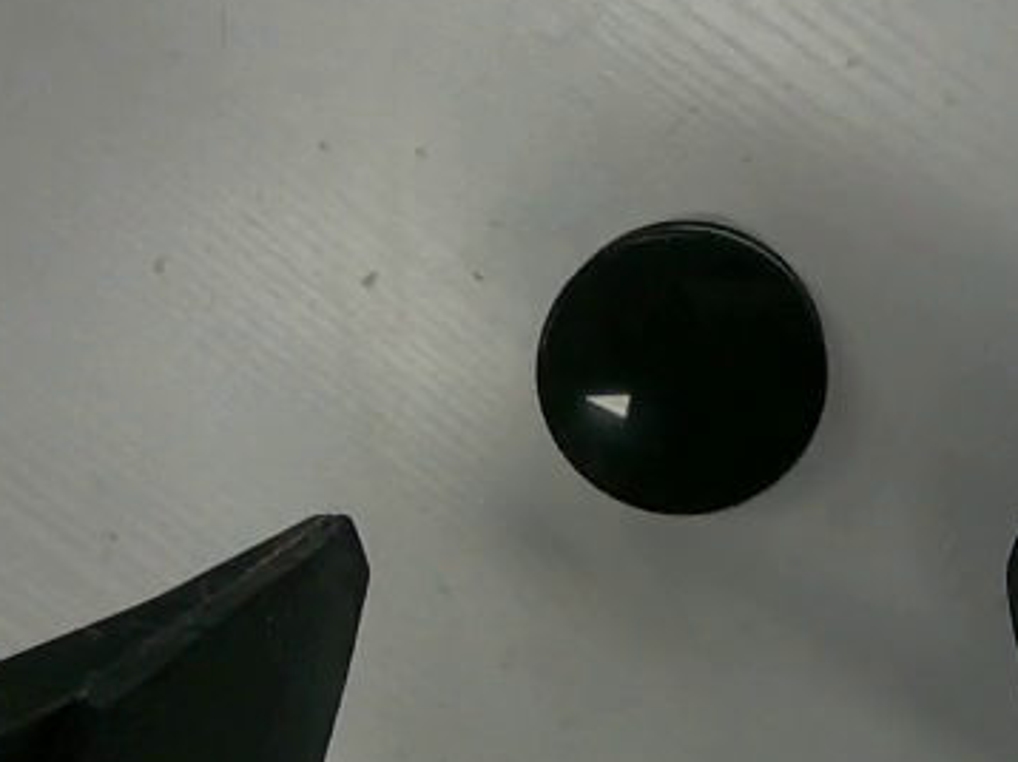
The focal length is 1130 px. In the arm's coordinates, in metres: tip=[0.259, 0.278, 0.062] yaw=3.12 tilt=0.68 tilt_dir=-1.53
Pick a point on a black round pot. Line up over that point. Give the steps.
Black round pot: pixel (683, 371)
Going straight down, the gripper lands at: (690, 488)
Offset right in the picture ~ 0.000 m
Offset up in the picture ~ 0.019 m
Picture right, in the arm's axes = (cos(yaw), sin(yaw)) = (cos(3.12), sin(3.12)) = (-1.000, 0.022)
Picture up, in the arm's axes = (-sin(yaw), cos(yaw)) = (-0.022, -1.000)
Move = offset right * picture right + offset up * picture up = 0.000 * (-1.000, 0.022) + 0.019 * (-0.022, -1.000) = (0.000, -0.019) m
Target = tip + move = (0.259, 0.278) + (0.000, -0.019) = (0.259, 0.259) m
Distance to move = sqrt(0.000**2 + (-0.019)**2) = 0.019 m
Lined up to begin with (within 0.02 m)? 0.019 < 0.02, so yes
